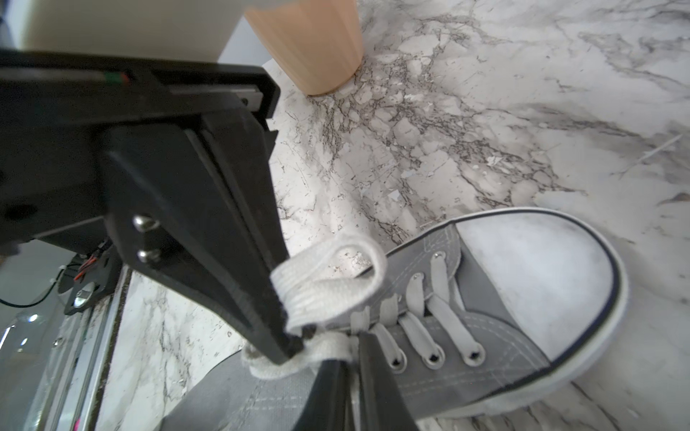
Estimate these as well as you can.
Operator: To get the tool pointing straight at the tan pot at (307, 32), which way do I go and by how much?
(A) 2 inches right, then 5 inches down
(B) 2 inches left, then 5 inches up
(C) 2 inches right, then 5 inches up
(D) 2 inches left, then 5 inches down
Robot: B
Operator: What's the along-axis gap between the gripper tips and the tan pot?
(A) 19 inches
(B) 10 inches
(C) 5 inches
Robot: B
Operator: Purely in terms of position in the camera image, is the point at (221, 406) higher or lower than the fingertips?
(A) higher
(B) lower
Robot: B
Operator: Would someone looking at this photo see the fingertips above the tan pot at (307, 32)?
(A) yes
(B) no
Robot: B
